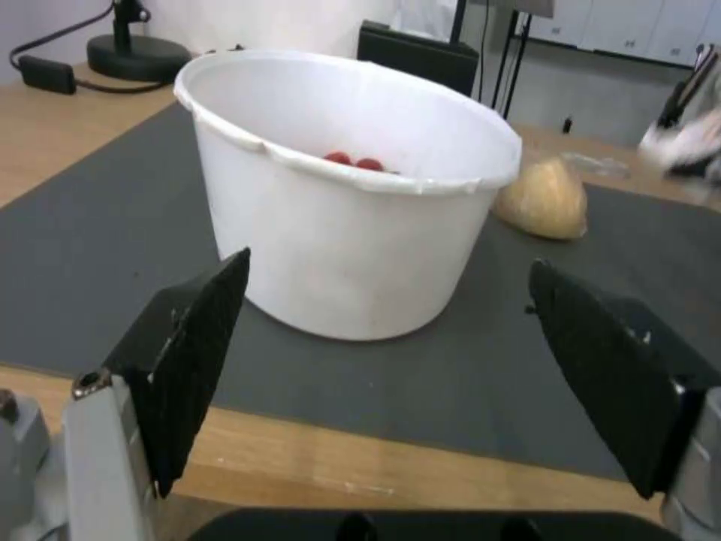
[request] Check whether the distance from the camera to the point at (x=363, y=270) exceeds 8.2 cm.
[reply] yes
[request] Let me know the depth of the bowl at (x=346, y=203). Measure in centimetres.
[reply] 17 cm
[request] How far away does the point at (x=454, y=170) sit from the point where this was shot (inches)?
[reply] 12 in
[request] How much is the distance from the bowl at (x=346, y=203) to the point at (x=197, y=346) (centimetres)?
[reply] 10 cm
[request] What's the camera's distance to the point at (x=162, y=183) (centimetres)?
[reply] 33 cm
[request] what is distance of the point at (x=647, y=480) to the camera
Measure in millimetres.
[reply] 81 mm
